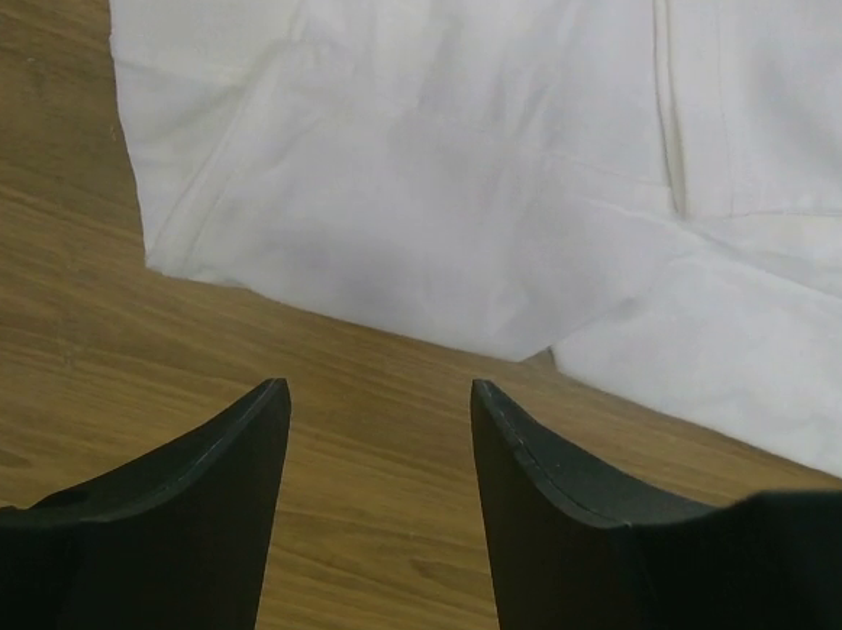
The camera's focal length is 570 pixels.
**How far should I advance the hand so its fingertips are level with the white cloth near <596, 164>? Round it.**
0.08 metres.

